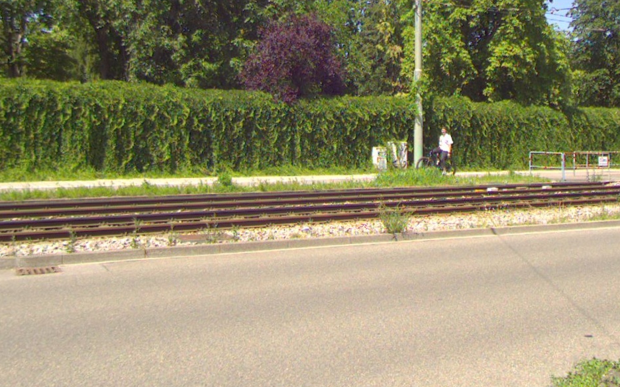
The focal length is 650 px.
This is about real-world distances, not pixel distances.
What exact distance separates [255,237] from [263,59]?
16.2 metres

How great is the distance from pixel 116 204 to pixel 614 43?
47.8 meters

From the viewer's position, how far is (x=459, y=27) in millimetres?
34127

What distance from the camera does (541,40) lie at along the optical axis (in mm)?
36350

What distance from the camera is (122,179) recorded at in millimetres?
18394

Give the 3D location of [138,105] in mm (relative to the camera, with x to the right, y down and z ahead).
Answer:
(-5503, -2716, 20813)

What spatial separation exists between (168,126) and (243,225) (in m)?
11.8

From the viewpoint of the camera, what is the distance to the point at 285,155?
936 inches

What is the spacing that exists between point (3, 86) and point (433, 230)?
559 inches

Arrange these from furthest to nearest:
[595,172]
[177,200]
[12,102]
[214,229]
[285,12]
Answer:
[595,172] > [285,12] > [12,102] > [177,200] > [214,229]

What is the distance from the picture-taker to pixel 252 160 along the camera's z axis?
23138 mm

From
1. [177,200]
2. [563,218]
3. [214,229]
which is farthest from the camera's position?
[177,200]

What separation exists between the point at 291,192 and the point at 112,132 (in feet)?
22.6

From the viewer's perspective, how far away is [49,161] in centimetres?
1955

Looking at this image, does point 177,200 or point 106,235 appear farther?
point 177,200

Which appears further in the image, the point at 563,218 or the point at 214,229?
the point at 563,218

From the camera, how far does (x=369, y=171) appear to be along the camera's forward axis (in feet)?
68.1

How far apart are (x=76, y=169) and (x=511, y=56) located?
796 inches

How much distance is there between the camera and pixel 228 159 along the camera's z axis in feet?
74.7

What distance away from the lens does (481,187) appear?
18780 mm

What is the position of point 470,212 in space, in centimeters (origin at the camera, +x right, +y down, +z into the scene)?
(323, 35, 1325)

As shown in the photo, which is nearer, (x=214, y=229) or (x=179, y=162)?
(x=214, y=229)

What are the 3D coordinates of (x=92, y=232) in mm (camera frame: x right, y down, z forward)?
(-3300, 563, 9969)
